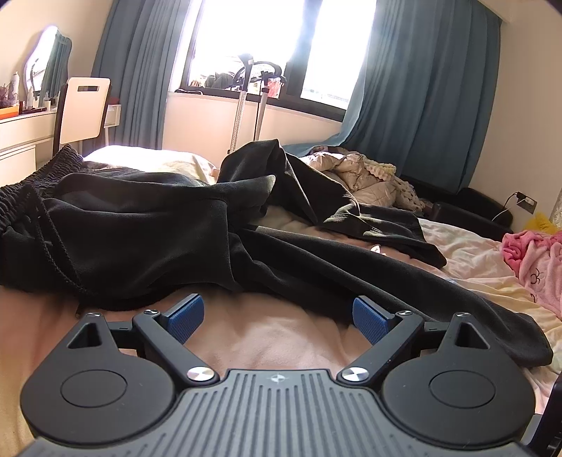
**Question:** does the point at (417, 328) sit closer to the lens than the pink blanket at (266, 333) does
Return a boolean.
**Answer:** True

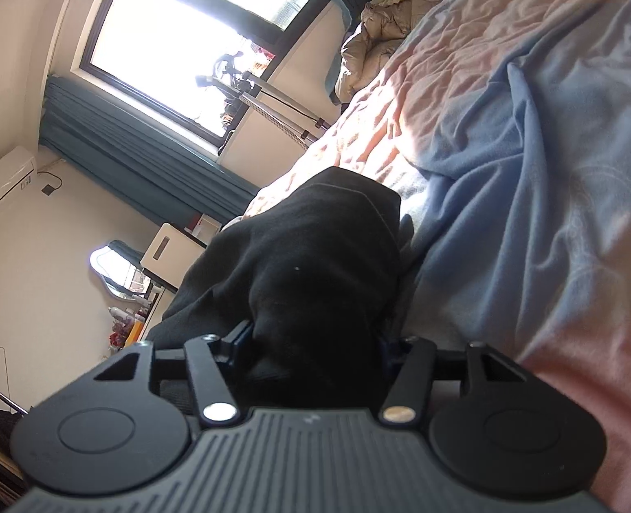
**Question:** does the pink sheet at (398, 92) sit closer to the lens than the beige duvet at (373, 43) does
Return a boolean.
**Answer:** True

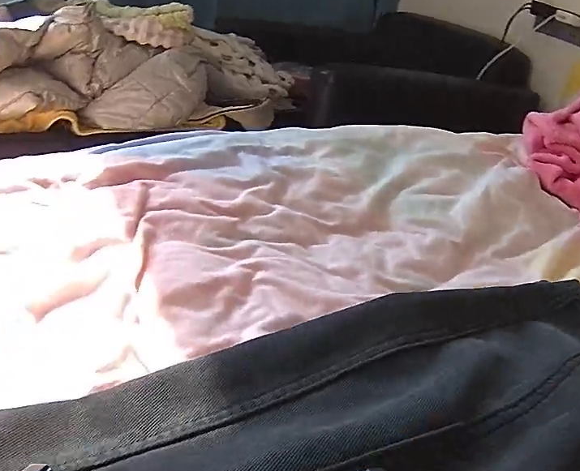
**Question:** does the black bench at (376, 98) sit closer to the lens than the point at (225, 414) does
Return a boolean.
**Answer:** False

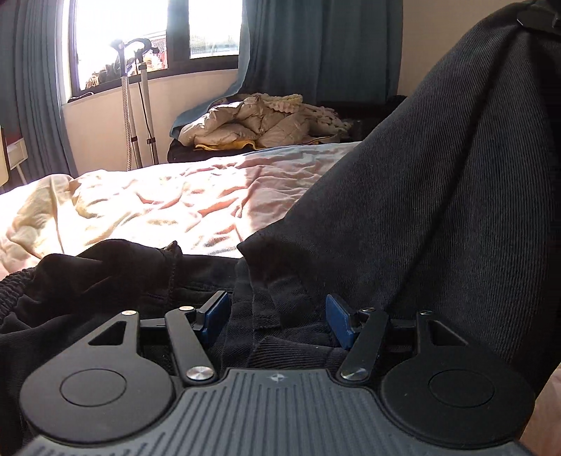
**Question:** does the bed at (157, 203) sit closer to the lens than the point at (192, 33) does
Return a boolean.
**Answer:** True

